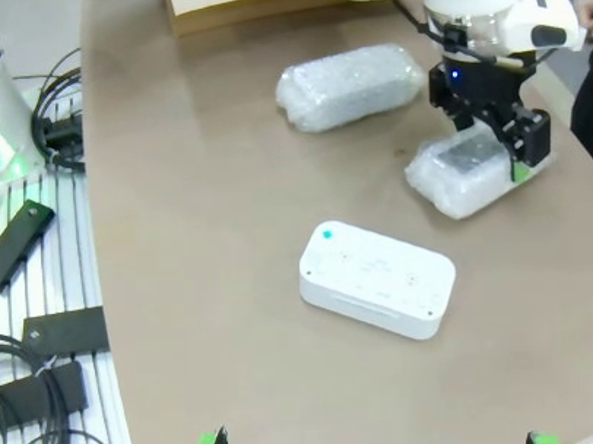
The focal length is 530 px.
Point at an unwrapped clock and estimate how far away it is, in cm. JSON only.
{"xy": [376, 279], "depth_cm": 46.1}
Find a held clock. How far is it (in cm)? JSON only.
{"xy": [463, 171], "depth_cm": 51.1}
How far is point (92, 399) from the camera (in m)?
0.587
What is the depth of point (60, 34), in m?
1.682
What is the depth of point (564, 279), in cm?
52.5
